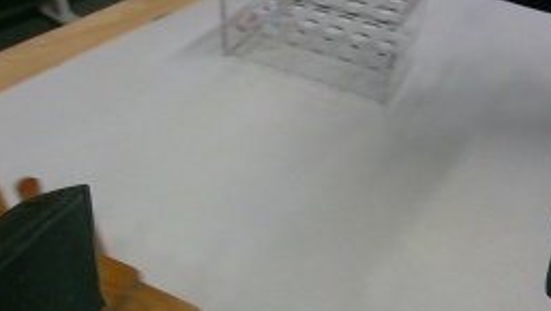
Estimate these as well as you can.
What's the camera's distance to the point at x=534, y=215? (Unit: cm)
29.3
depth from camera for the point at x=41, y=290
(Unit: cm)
7.0
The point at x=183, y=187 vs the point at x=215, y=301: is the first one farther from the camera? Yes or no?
yes
